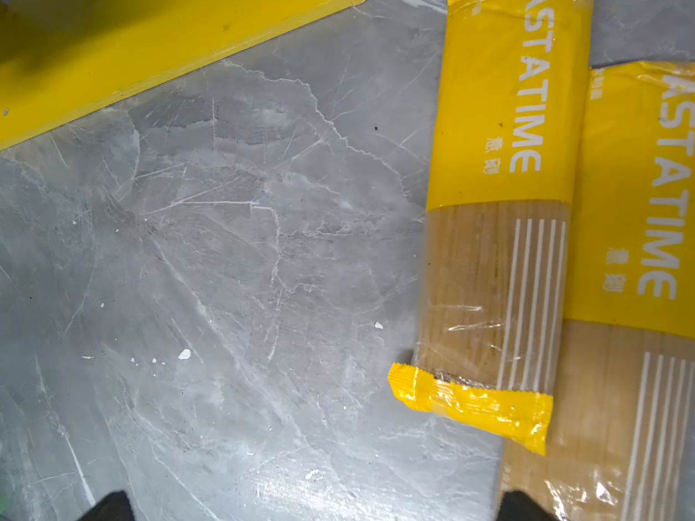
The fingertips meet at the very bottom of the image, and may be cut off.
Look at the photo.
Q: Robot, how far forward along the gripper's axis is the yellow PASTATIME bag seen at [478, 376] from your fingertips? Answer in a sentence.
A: Along where the gripper points, the separation between its tips and the yellow PASTATIME bag seen at [478, 376] is 0.101 m.
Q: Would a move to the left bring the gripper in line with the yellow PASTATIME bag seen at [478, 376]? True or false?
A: False.
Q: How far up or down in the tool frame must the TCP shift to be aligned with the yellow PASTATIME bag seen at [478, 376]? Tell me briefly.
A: You'd move 0.040 m down.
